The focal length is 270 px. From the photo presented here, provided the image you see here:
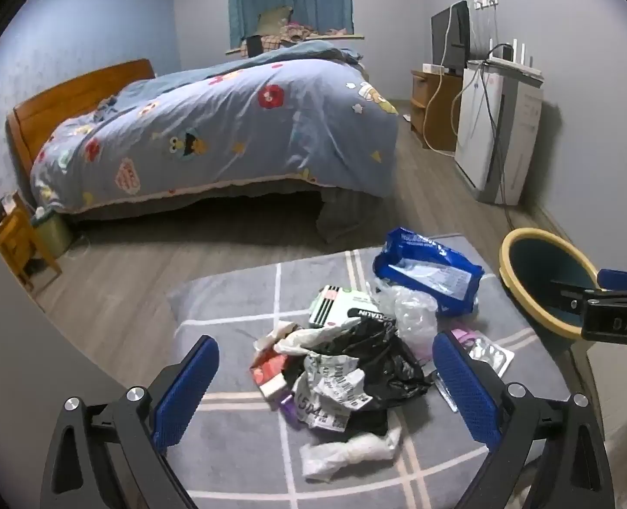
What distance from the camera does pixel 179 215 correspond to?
109.0 cm

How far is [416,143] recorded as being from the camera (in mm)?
1565

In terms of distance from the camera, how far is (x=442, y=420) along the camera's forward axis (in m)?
0.230

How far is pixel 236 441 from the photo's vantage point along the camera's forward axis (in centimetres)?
23.7

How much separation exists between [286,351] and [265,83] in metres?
0.715

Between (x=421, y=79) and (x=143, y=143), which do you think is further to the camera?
(x=421, y=79)

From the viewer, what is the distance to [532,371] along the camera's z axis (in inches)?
9.41

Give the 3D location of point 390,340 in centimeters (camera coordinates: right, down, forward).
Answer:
(8.4, 9.4, 27.0)

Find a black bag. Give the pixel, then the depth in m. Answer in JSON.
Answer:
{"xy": [370, 357], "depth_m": 0.257}

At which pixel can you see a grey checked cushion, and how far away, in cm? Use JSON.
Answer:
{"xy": [223, 461], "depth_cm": 21.7}

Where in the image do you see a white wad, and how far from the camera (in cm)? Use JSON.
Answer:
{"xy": [353, 450], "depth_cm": 19.7}

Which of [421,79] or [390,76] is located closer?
[421,79]

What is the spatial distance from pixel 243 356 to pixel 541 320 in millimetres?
423

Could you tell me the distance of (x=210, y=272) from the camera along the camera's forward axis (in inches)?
31.20

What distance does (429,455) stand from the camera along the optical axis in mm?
202

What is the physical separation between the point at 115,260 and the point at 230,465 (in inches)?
40.83

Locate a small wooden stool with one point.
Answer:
[11, 244]

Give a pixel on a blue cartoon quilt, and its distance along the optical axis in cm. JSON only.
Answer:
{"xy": [223, 128], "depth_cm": 70.8}

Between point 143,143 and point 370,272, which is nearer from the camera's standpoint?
point 370,272

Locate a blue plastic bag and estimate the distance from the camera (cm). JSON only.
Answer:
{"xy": [431, 270], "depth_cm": 32.3}

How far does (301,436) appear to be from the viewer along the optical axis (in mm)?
241

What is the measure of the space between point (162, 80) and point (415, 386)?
6.145 ft

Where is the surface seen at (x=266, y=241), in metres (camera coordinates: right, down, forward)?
(-0.158, -0.045, 0.884)
